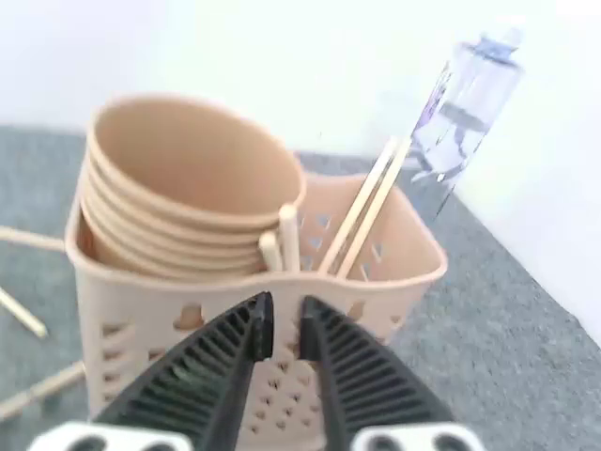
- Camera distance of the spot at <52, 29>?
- 0.421 m
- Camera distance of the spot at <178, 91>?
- 0.501 m
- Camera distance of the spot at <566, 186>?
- 0.483 m
